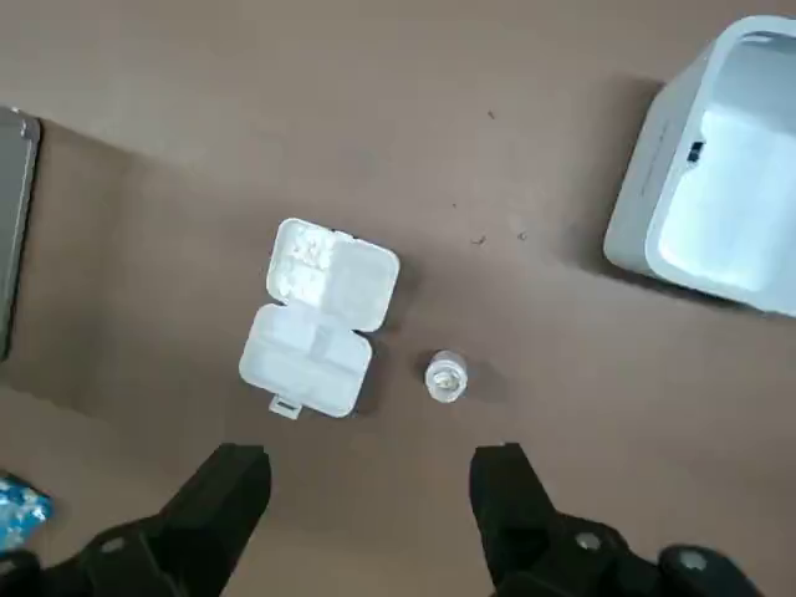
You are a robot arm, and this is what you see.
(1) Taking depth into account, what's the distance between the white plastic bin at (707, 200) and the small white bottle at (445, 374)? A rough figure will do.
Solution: ~245 millimeters
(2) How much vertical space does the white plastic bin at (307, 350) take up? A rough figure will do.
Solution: ~25 millimeters
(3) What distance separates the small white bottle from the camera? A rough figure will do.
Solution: ~384 millimeters
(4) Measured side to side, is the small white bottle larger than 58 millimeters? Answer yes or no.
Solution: no
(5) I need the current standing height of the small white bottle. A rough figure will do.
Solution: ~49 millimeters
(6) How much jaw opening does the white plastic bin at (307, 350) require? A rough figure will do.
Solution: ~99 millimeters
